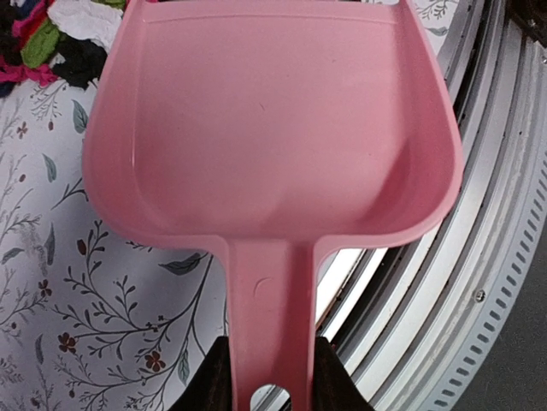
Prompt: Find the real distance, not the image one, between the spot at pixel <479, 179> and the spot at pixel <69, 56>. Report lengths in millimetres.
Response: About 341 millimetres, straight-line.

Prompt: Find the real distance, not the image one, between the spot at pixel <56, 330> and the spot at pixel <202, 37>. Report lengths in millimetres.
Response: About 230 millimetres, straight-line.

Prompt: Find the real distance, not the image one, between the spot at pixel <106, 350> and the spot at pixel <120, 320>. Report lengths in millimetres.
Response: About 31 millimetres, straight-line.

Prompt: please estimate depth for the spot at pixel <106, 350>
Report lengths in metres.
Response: Somewhere near 0.172 metres.

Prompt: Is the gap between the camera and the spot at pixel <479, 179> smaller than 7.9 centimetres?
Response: no

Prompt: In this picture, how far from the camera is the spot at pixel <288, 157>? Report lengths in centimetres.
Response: It's about 11.4 centimetres away.

